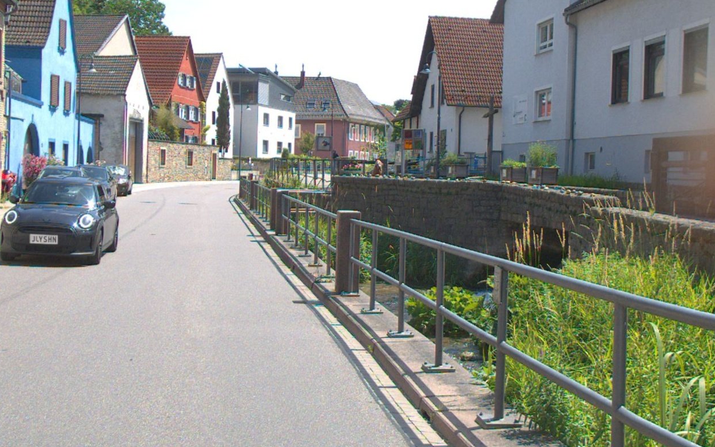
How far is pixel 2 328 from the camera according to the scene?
9.56m

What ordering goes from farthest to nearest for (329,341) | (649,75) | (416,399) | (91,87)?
1. (91,87)
2. (649,75)
3. (329,341)
4. (416,399)

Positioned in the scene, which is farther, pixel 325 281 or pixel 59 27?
pixel 59 27

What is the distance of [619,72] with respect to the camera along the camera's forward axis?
35.9 metres

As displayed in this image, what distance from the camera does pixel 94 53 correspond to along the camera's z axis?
62.0 meters

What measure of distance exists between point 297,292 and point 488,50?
135 ft

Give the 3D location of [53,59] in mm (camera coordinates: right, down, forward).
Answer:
(-14685, -7543, 44109)

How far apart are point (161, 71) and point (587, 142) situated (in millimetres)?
49582

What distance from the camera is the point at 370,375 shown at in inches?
304

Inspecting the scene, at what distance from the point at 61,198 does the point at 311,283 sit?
20.9ft

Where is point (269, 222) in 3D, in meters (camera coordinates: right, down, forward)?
(-2.75, -0.04, 28.93)

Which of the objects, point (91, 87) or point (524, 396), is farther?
point (91, 87)

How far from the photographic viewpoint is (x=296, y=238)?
2231cm

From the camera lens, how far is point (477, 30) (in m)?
53.8

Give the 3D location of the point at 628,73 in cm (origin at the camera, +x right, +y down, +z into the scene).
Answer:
(903, -474, 3074)

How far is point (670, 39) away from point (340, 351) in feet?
73.5

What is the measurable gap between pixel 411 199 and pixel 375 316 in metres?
11.0

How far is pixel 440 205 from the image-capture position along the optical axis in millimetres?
20630

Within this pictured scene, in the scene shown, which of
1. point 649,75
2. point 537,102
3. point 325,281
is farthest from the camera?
point 537,102

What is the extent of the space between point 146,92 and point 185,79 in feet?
49.7

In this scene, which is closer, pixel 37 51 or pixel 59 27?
pixel 37 51

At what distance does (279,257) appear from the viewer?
1930 cm

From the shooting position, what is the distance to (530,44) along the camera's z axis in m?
39.8
